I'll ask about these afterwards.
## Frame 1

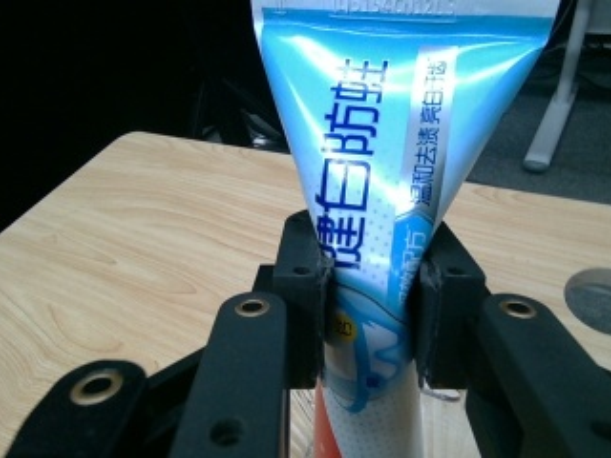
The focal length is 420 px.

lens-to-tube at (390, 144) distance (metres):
0.08
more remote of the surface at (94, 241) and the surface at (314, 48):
surface at (94, 241)
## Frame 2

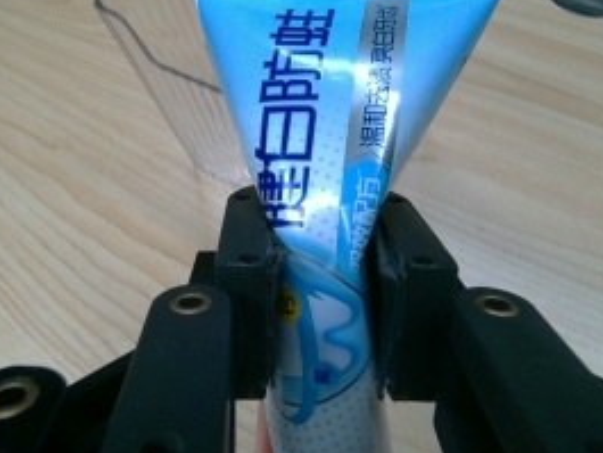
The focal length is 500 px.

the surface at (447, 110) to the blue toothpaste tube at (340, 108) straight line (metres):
0.19
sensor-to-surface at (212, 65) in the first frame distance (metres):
1.31
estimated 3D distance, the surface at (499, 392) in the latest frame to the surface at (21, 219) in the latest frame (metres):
0.26
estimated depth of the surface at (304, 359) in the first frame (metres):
0.08
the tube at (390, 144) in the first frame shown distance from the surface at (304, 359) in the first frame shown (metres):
0.05
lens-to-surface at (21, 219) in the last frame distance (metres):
0.25
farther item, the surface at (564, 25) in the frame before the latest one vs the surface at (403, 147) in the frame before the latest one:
surface at (564, 25) in the frame before the latest one
